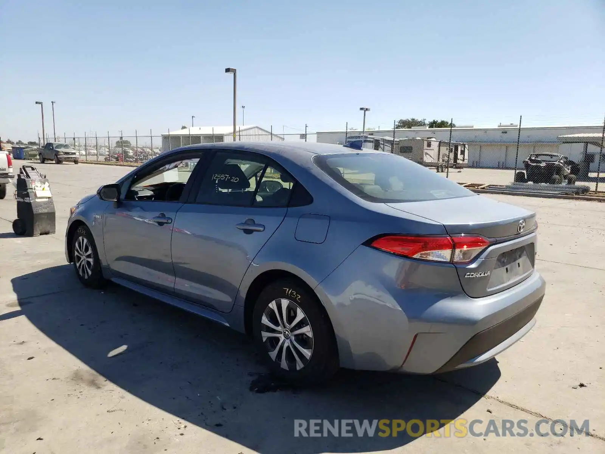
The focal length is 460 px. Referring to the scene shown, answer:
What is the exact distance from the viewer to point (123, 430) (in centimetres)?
262

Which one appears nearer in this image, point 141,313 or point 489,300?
point 489,300

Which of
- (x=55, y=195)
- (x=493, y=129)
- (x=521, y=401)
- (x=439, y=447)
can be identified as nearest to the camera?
(x=439, y=447)

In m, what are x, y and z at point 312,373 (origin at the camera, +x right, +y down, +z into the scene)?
(0.06, 0.94, 2.94)

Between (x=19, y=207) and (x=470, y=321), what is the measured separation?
7.87 m

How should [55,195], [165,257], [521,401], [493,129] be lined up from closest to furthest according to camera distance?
[521,401] → [165,257] → [55,195] → [493,129]

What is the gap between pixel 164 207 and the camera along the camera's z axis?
13.1 feet

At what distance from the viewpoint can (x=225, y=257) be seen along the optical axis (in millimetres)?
3367

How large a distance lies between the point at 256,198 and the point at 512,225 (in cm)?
173

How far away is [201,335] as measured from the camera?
396 centimetres

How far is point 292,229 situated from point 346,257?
1.54ft

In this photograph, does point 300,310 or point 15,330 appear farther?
point 15,330

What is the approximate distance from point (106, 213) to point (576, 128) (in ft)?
165

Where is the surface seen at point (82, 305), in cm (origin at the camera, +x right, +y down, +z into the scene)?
(-218, 78, 457)

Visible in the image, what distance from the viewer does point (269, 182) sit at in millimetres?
3361

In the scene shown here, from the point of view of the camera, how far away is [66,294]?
4.88 m

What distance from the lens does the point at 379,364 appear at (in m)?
2.71

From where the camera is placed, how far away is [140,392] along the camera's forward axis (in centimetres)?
301

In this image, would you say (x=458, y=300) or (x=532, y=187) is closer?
(x=458, y=300)

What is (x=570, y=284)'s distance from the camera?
5.51 meters

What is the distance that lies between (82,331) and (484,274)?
3.27m

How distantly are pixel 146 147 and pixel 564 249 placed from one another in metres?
41.1

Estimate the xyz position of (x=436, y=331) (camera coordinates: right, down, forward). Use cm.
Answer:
(73, 57, 251)
